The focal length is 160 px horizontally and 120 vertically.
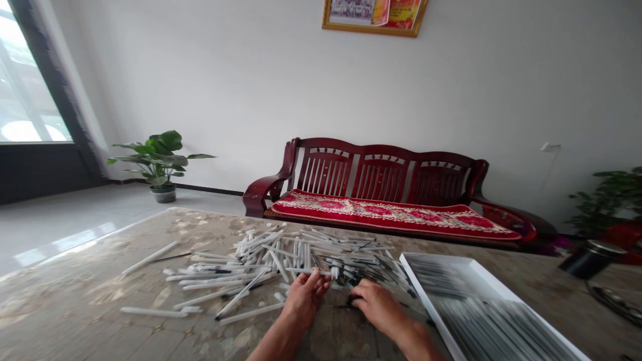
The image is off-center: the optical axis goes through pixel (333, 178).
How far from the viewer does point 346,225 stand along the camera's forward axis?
2.885 feet

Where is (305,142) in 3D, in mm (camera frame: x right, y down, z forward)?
(-248, -423, 1392)

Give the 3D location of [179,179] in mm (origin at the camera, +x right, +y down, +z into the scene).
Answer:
(-1490, 20, 1531)

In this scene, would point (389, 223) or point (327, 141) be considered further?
point (327, 141)

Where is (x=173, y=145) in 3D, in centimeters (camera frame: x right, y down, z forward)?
(-138.7, -38.5, 137.0)

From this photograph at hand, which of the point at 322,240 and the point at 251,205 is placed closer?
the point at 322,240

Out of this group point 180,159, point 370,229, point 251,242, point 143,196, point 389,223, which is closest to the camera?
point 251,242

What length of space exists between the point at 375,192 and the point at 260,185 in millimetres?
961

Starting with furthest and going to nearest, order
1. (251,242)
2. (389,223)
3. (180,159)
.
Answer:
(180,159) → (389,223) → (251,242)

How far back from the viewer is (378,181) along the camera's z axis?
1.412 meters

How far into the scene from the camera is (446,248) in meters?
0.625

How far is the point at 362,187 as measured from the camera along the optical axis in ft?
4.655

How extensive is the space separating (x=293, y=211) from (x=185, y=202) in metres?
1.387

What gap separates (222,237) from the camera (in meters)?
0.534

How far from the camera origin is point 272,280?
0.400 metres

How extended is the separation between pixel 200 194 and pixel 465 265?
233.3 cm

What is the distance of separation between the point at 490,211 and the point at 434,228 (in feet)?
2.096

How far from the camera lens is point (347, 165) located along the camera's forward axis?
1400mm

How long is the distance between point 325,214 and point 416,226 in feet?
1.891

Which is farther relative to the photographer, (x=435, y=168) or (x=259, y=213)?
(x=435, y=168)

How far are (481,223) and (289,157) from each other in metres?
1.628

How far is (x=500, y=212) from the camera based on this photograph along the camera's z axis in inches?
44.74

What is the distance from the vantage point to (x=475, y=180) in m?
1.363
